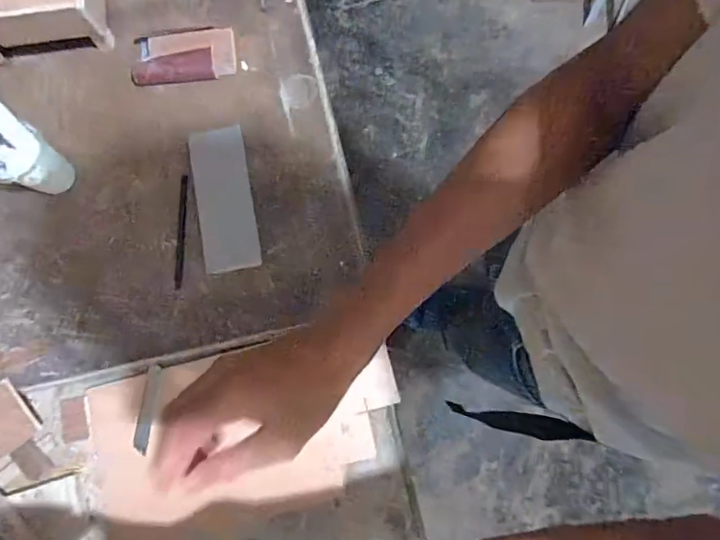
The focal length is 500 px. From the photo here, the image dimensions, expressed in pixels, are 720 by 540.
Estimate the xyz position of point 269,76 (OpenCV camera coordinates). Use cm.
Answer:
(-11.3, -24.2, 59.9)

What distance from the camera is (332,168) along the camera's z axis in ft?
1.96

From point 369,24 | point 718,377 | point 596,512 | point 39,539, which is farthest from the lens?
point 369,24

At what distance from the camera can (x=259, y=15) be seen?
61.0 cm

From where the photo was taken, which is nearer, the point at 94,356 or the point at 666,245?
the point at 666,245

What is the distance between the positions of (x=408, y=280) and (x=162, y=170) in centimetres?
31.5

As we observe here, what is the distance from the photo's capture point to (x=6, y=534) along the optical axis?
0.53m

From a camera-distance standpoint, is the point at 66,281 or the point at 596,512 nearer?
the point at 66,281

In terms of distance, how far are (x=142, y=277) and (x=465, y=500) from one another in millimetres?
1134

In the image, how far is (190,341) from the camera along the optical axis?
560mm

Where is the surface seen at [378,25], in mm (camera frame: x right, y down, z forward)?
(54, -775, 1543)

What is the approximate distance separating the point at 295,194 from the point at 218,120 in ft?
0.44

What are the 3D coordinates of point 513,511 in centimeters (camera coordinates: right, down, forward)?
(38.7, 61.7, 138.2)

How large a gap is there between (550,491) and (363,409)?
99.7 centimetres

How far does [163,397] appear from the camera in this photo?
0.58m

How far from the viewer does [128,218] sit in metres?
0.56

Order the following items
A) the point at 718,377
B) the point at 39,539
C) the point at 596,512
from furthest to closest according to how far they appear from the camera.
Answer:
1. the point at 596,512
2. the point at 39,539
3. the point at 718,377

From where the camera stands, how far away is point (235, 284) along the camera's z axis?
1.848ft

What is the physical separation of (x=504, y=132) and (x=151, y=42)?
1.505ft

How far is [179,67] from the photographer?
57.9 cm

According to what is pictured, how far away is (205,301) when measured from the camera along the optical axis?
0.56 metres

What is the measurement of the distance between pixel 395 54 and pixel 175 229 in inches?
47.49

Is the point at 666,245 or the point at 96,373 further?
the point at 96,373
